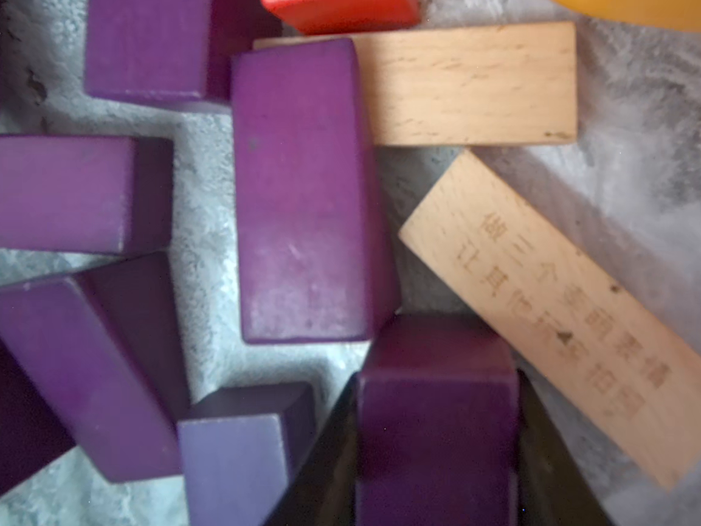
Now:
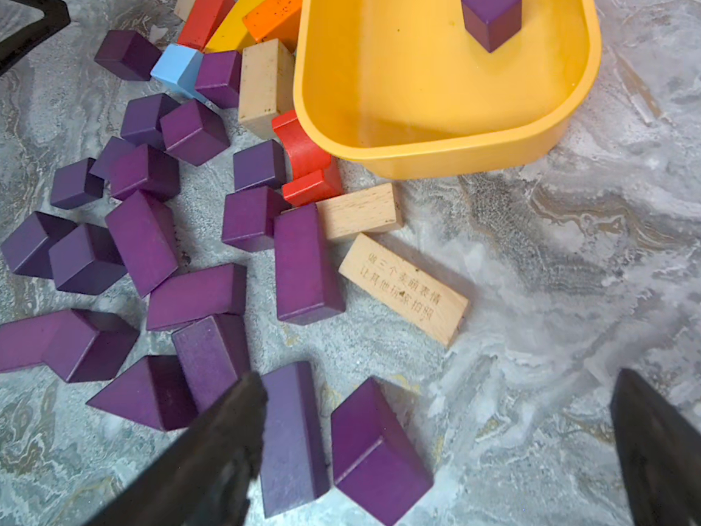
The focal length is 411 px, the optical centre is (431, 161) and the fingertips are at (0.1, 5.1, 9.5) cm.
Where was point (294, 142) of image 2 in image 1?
out of view
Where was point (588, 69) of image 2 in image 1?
out of view
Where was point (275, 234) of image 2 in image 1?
[234, 102]
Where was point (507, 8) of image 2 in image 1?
out of view
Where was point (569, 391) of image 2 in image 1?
out of view
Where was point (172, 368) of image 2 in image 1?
out of view
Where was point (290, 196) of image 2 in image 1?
out of view
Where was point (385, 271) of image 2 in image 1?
[526, 269]
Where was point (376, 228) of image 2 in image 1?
[511, 142]
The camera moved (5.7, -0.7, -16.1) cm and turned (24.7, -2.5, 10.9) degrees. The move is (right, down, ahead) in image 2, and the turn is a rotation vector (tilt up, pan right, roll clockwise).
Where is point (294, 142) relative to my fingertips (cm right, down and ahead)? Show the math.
Match in image 1: out of view, so can't triangulate
Depth by eye ≈ 27.7 cm
Right of the camera = (x - centre x) × depth / focal length = (294 - 431) × 27.7 / 411 = -9.2 cm
Down from the camera = (y - centre y) × depth / focal length = (142 - 161) × 27.7 / 411 = -1.3 cm
From the fingertips = (right, down, depth) - fingertips = (-9.2, -1.3, 27.7) - (0.1, 5.1, 9.5) = (-9.3, -6.4, 18.2) cm
Between the fingers? no
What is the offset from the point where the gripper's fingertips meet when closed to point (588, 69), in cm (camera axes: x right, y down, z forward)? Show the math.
Match in image 1: out of view, so can't triangulate
Depth by eye ≈ 19.2 cm
Right of the camera ≈ 7.4 cm
Down from the camera ≈ -4.0 cm
From the fingertips = (right, down, depth) - fingertips = (7.4, -4.0, 19.2) - (0.1, 5.1, 9.5) = (7.3, -9.1, 9.7) cm
Between the fingers? no
